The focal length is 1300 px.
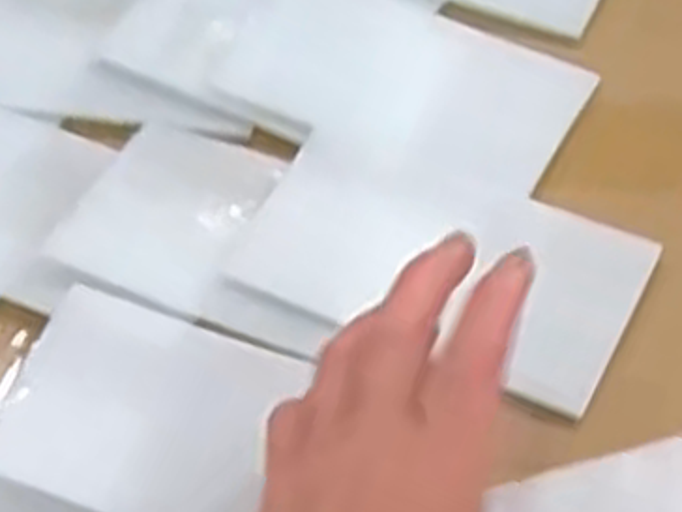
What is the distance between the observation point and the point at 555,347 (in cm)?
45.6

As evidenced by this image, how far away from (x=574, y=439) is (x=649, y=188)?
0.377 ft

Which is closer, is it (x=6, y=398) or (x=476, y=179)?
(x=6, y=398)

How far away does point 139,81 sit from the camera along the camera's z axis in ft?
1.869

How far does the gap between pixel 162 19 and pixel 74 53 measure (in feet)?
0.133

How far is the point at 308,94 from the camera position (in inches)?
21.13

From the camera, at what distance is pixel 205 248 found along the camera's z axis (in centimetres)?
49.7

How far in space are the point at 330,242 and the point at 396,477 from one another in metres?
0.170

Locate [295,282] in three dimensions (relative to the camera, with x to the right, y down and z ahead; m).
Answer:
(-0.017, 0.010, 0.492)

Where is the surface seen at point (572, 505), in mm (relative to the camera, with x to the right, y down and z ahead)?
(73, 78, 400)

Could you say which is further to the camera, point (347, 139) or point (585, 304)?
point (347, 139)

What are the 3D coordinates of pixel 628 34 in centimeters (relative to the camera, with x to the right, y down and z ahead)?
(12.3, -9.4, 55.8)

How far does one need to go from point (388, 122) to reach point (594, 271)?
10.6 cm

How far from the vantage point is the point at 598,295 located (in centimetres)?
47.1

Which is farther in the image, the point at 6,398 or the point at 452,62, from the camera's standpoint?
the point at 452,62

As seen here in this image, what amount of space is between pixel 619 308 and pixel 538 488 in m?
0.092

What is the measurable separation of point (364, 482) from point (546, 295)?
0.152 metres

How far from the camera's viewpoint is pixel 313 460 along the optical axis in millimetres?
359

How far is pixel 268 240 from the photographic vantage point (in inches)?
19.59

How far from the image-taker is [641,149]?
0.511 m

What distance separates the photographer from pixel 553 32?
566 mm
